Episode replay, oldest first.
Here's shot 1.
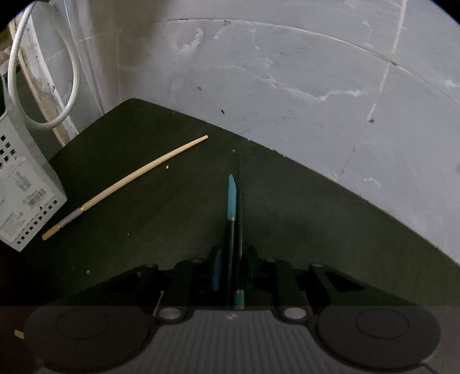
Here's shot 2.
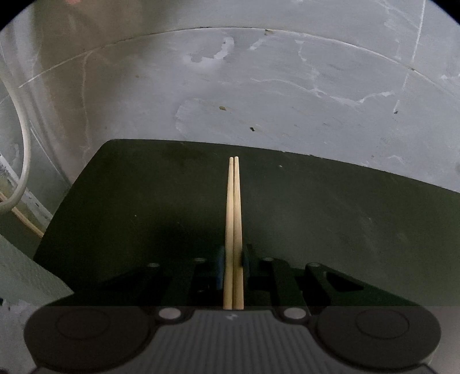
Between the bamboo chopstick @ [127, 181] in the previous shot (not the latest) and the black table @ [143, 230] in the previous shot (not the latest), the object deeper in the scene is the bamboo chopstick.
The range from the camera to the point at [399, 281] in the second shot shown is 0.144 m.
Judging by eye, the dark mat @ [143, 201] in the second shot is 0.203 m from the camera.
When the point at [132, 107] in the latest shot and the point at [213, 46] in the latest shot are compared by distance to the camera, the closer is the point at [213, 46] in the latest shot.
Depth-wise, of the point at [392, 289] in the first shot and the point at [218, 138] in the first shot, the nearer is the point at [392, 289] in the first shot.
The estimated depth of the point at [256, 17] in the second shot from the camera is 0.132 m.
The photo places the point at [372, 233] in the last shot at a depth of 0.176 m.
